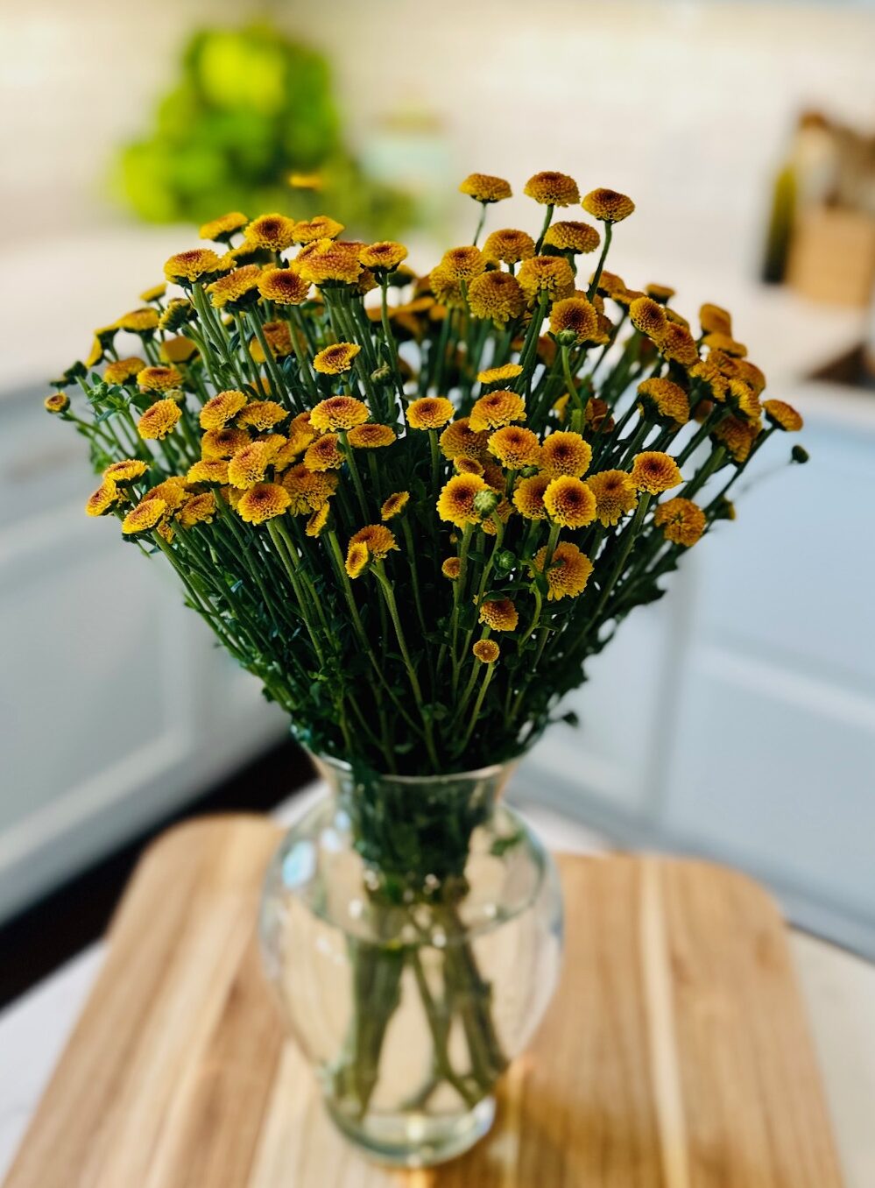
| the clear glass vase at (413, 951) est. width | 16.0 cm |
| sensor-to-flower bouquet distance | 80.4 cm |
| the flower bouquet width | 34.1 cm |
